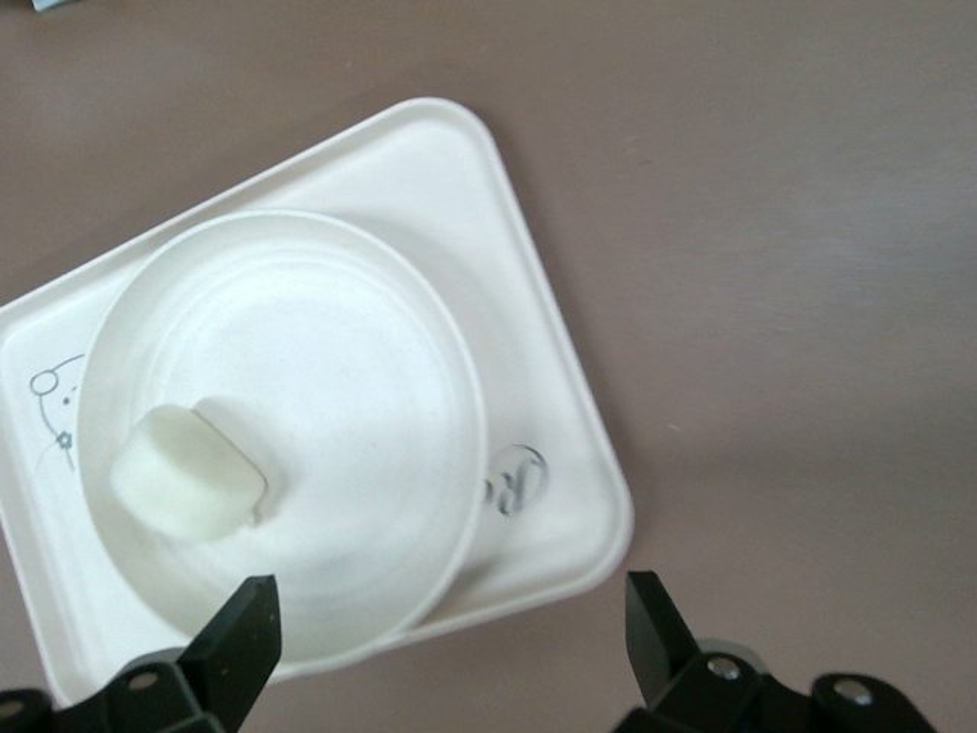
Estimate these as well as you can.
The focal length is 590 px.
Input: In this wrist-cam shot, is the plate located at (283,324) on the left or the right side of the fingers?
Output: Left
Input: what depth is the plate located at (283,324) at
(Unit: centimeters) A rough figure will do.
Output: 27 cm
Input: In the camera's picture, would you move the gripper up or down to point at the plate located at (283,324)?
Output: Up
